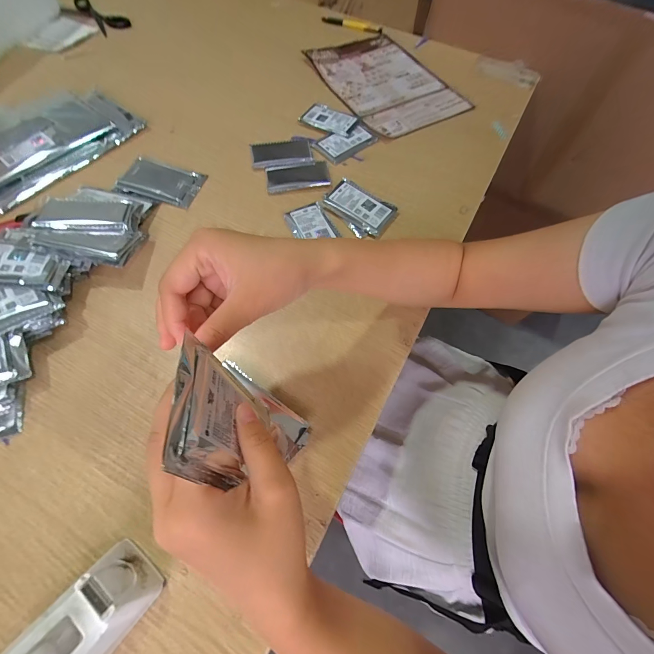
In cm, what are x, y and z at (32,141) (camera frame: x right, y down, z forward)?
(-44.5, -27.9, 45.8)

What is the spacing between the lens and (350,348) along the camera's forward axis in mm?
359

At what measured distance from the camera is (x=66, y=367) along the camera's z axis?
0.337 m

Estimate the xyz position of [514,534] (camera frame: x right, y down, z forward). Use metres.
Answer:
(0.129, 0.143, 0.209)

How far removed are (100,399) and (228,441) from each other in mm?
251

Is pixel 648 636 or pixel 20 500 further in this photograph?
pixel 20 500

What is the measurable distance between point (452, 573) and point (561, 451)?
9.61 inches

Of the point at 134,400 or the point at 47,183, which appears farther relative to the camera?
the point at 47,183

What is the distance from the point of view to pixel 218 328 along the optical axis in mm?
190

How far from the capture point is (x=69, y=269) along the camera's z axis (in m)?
0.362

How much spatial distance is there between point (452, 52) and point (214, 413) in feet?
2.910

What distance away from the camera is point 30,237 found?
1.167ft

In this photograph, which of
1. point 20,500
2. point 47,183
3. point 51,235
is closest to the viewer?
point 20,500

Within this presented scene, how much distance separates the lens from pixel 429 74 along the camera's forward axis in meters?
0.587

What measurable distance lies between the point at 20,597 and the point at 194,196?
466 millimetres

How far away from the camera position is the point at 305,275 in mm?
201

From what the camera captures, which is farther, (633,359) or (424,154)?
(424,154)

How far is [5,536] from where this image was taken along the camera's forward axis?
271 mm

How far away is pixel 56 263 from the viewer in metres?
0.353

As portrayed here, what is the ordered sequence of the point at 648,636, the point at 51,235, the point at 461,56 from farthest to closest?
1. the point at 461,56
2. the point at 51,235
3. the point at 648,636

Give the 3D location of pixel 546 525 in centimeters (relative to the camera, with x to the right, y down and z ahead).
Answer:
(13.8, 12.5, 19.1)

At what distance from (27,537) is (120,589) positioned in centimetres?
12.5

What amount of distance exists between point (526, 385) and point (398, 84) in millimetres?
607
